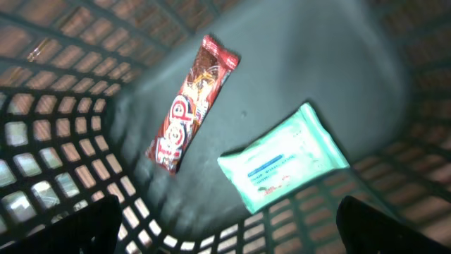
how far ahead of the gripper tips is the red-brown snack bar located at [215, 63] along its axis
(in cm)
about 20.8 cm

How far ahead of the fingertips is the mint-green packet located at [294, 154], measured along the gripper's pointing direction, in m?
about 0.153 m

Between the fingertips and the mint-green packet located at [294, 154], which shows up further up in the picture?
the mint-green packet located at [294, 154]

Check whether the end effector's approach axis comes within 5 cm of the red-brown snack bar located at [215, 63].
yes

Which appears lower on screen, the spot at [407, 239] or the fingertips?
the spot at [407, 239]

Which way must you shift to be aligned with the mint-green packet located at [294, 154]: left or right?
right

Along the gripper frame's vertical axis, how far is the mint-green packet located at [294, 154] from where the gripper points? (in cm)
down: 7.2 cm

